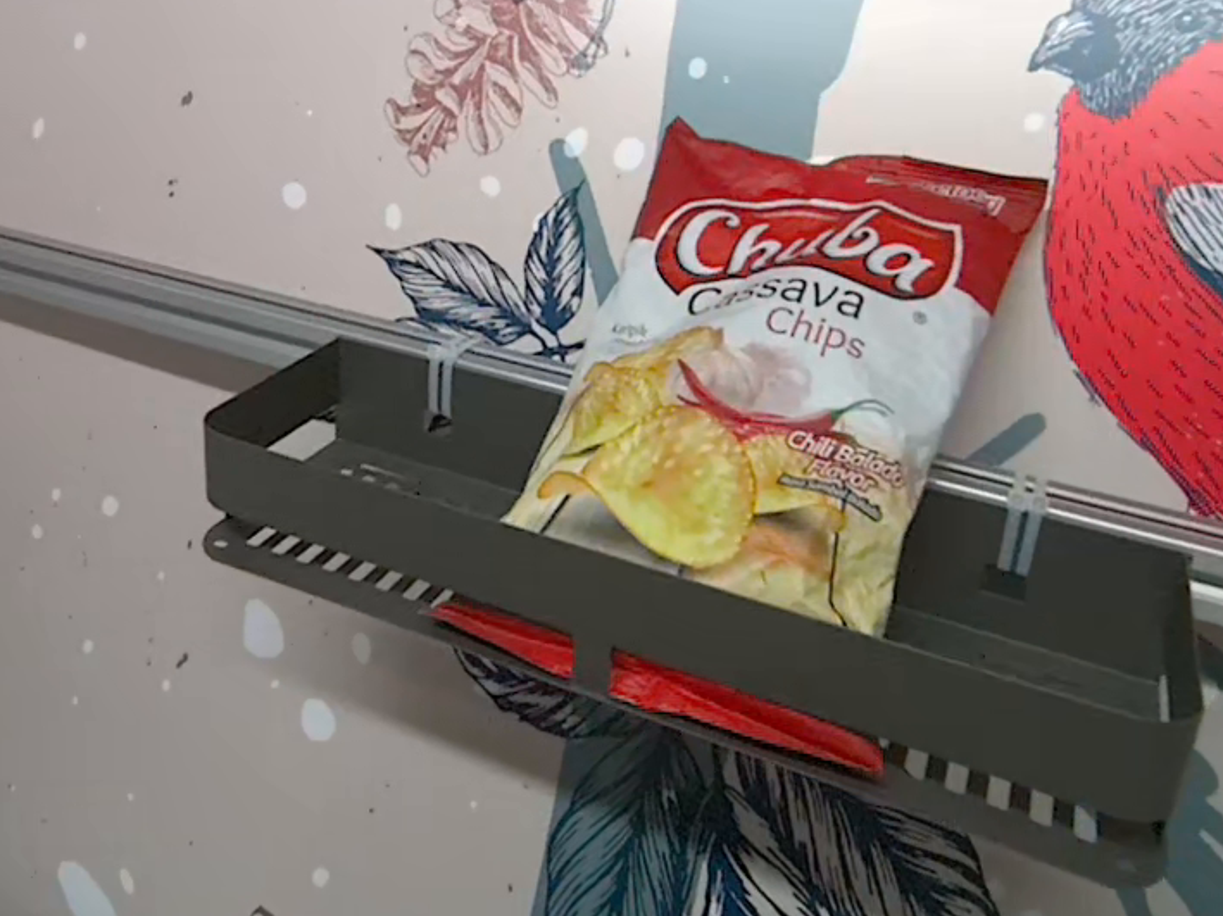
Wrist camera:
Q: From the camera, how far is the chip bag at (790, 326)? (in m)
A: 0.490 m
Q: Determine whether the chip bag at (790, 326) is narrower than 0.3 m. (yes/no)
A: yes
